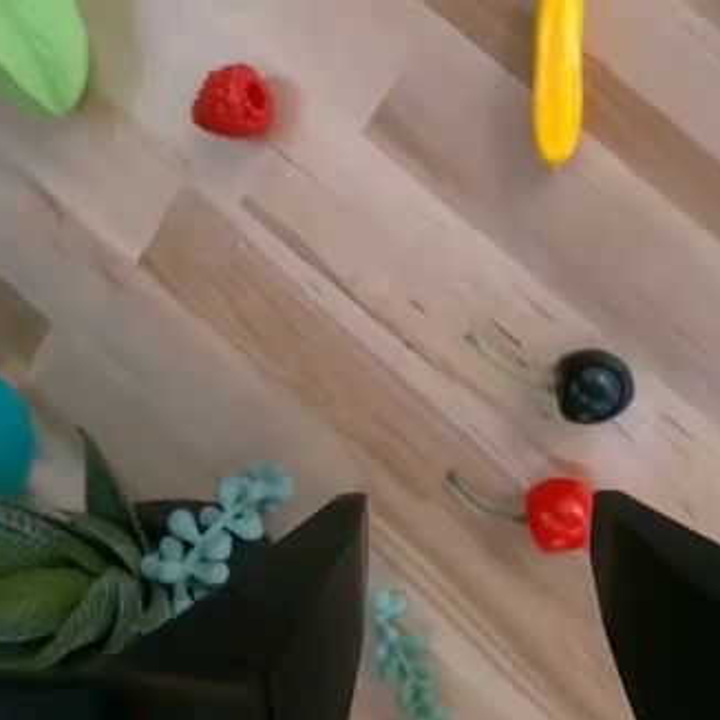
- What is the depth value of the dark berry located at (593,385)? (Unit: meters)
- Roughly 0.218 meters.
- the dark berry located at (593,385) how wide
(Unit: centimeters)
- Roughly 2.4 centimeters.
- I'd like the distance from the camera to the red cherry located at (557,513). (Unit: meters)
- The depth is 0.236 meters.
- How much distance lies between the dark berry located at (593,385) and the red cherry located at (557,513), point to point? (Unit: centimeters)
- Roughly 4.6 centimeters in a straight line.
